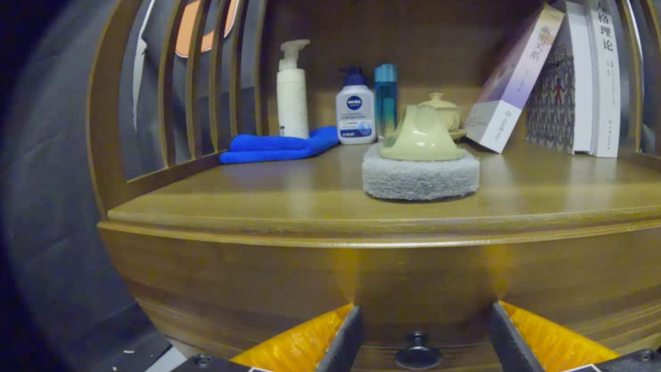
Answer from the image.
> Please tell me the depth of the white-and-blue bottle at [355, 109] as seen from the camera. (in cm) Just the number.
42.6
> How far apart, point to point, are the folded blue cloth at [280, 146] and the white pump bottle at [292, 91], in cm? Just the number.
11.3
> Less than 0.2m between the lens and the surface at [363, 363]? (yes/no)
yes
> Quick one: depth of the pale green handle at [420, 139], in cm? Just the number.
15.2
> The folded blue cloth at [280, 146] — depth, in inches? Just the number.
14.2
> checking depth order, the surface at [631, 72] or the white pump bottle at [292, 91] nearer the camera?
surface at [631, 72]
